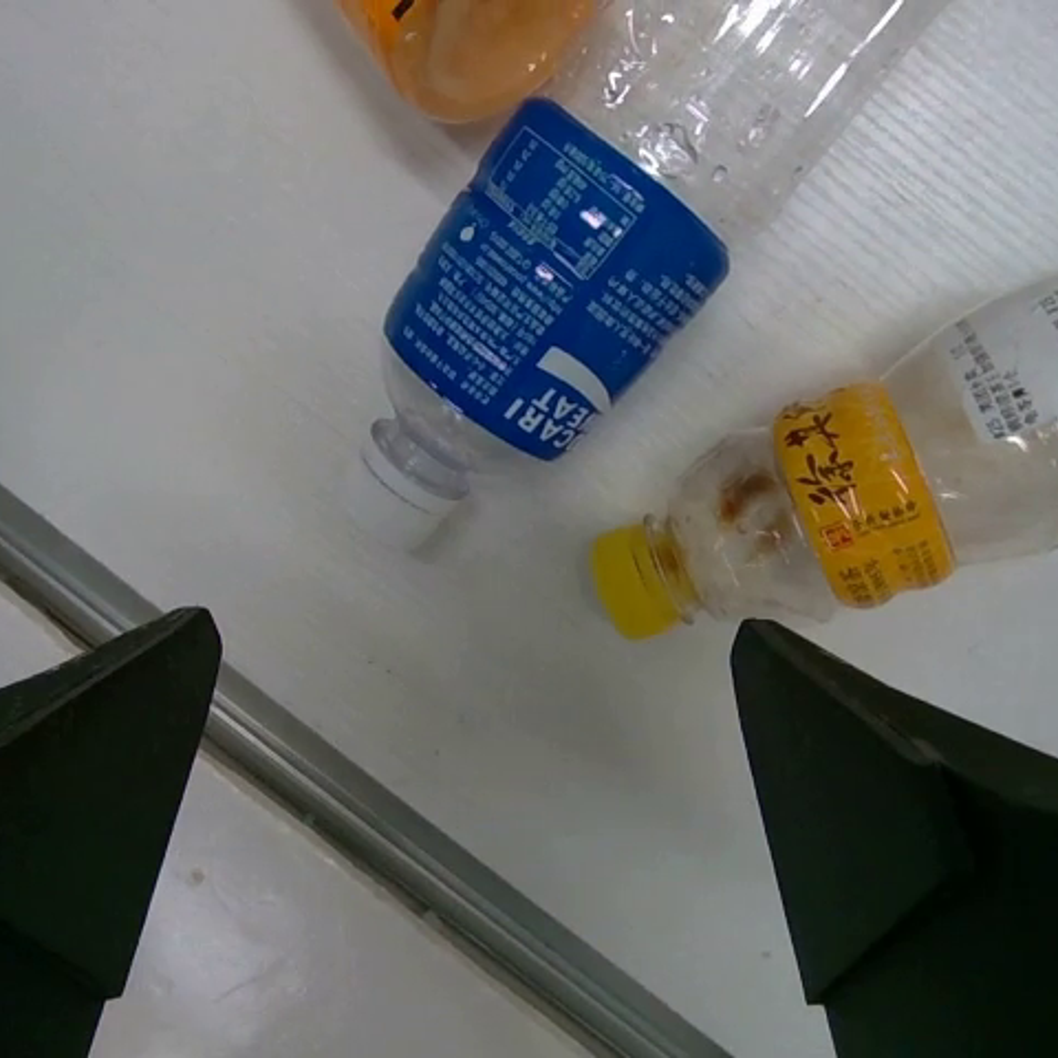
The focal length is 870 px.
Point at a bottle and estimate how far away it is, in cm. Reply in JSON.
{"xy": [1050, 417], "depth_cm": 18.1}
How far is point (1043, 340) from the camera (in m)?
0.18
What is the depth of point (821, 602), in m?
0.23
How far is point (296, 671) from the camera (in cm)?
30.6
